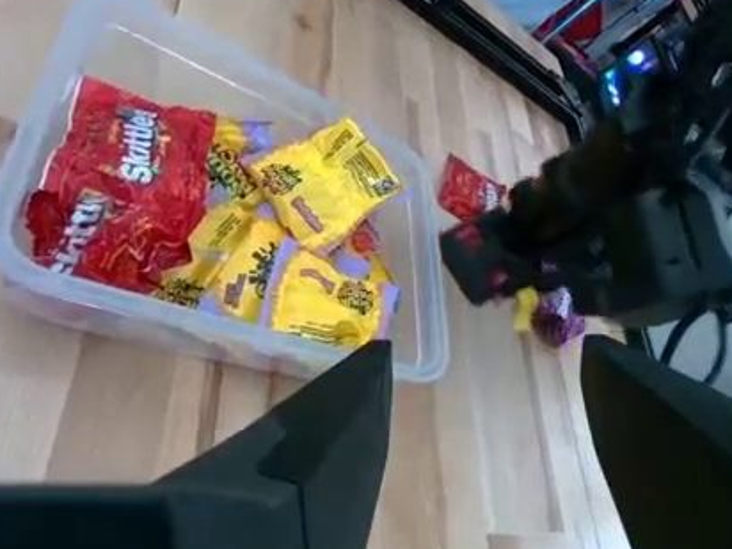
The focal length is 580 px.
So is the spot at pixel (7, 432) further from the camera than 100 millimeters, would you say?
Yes
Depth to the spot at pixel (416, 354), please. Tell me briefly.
I'd say 394 millimeters.
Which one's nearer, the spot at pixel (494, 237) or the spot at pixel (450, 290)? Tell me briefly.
I'd say the spot at pixel (494, 237).
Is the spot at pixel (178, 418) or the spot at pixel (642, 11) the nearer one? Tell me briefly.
The spot at pixel (178, 418) is in front.
